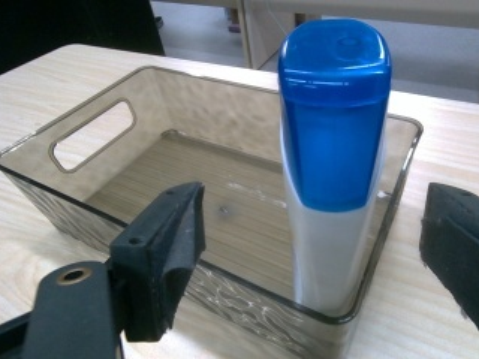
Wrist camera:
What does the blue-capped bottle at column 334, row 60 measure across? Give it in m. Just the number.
0.03
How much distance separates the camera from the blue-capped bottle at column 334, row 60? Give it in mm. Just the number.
88
